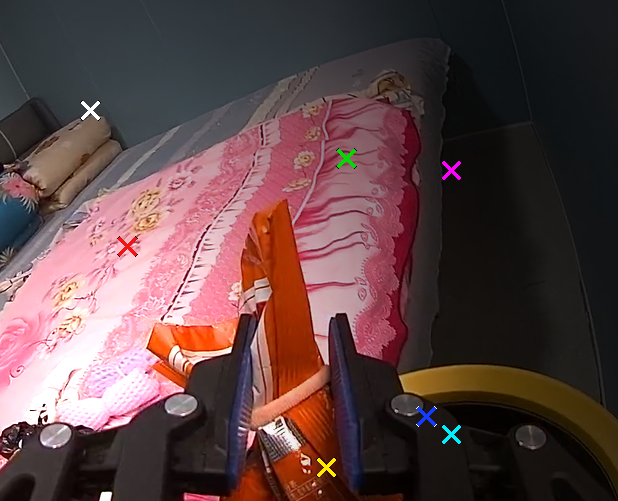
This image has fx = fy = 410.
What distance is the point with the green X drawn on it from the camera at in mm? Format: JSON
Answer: {"value_mm": 723}
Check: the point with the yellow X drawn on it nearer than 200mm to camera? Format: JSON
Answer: {"value": true}
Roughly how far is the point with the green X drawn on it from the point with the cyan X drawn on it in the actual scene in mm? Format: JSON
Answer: {"value_mm": 678}
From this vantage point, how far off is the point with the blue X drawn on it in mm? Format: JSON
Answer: {"value_mm": 83}
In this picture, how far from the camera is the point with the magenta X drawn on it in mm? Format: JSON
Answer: {"value_mm": 1474}
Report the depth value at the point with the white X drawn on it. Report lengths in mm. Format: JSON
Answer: {"value_mm": 2133}
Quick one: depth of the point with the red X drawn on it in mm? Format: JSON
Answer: {"value_mm": 898}
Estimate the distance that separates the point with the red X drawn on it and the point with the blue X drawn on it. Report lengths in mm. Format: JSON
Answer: {"value_mm": 930}
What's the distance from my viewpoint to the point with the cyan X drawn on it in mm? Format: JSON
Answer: {"value_mm": 76}
